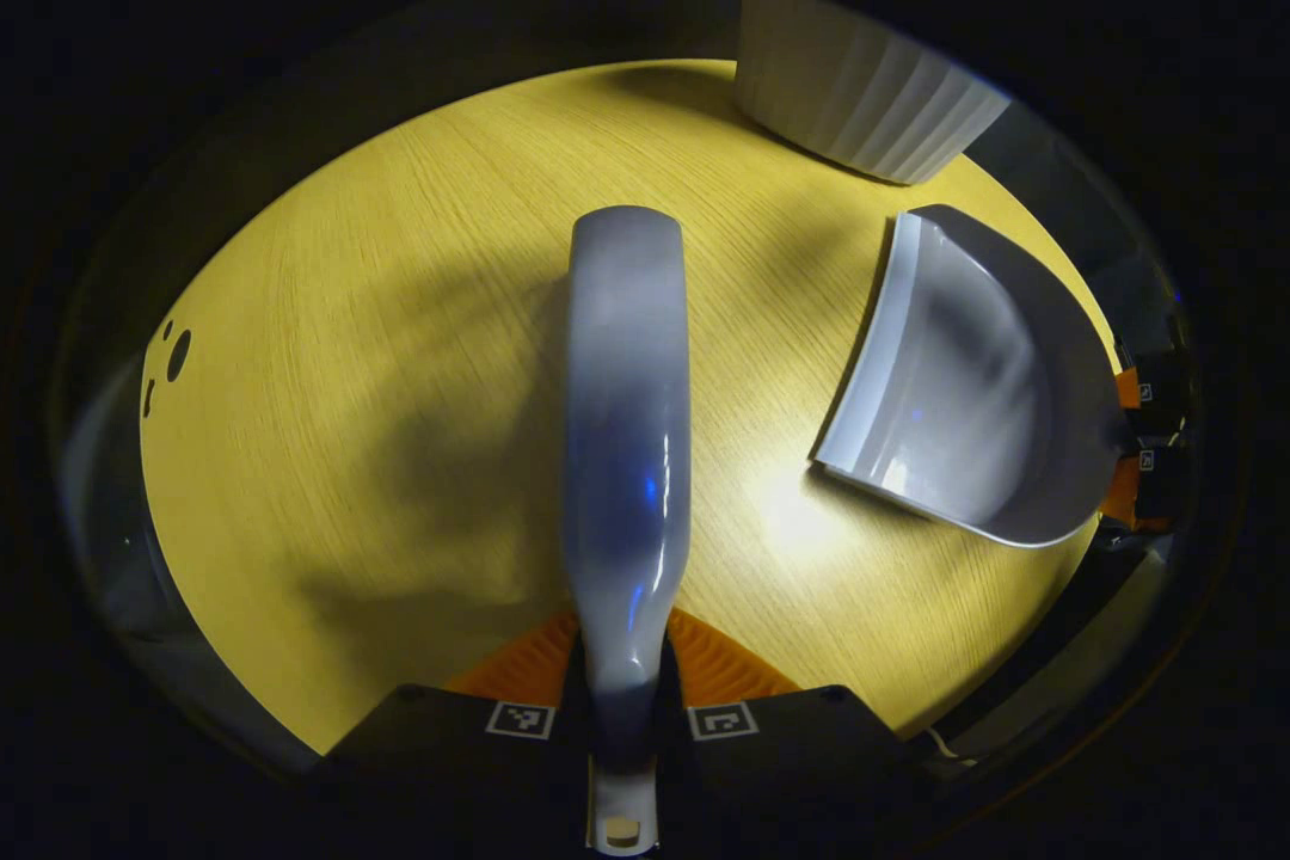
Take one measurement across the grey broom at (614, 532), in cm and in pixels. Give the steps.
Actual span ~ 3.3 cm
Edge pixels: (561, 531), (689, 534)
Span in the image = sqrt((689 - 561)**2 + (534 - 531)**2) = 128 px
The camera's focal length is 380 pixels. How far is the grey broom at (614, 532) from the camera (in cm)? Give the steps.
Distance = focal length * actual span / span in the image = 380 * 3.3 / 128 = 9.8 cm
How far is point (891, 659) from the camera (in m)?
0.115
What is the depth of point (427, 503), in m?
0.117
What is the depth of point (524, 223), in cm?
13.6
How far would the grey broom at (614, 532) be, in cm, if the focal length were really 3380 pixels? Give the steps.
Distance = focal length * actual span / span in the image = 3380 * 3.3 / 128 = 87.1 cm
